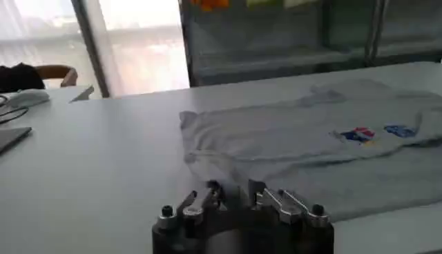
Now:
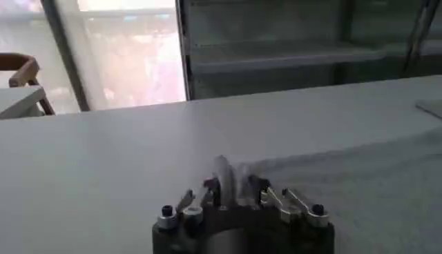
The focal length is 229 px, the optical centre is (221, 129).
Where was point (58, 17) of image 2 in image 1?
[91, 36]
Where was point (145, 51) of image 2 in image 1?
[158, 61]
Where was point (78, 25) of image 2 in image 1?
[105, 42]
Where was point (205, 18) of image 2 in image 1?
[205, 33]
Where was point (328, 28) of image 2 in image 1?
[310, 37]
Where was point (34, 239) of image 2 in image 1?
[113, 130]
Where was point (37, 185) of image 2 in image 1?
[108, 118]
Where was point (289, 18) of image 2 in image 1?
[275, 30]
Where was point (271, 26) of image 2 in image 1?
[260, 37]
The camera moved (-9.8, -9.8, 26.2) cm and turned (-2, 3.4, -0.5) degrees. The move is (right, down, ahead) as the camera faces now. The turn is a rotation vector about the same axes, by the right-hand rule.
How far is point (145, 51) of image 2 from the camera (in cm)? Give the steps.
In image 1: (158, 61)
Lens distortion: small
With the camera's turn undone = (158, 61) rotated by (2, -3.4, 0.5) degrees = (143, 50)
Disparity in x = 143 − 145 = -2 px, too small to triangulate
Depth ≈ 140.7 cm
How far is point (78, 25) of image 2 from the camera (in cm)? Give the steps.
In image 1: (105, 42)
Lens distortion: small
With the camera's turn undone = (105, 42) rotated by (2, -3.4, 0.5) degrees = (86, 29)
Disparity in x = 86 − 78 = 8 px, too small to triangulate
Depth ≈ 130.2 cm
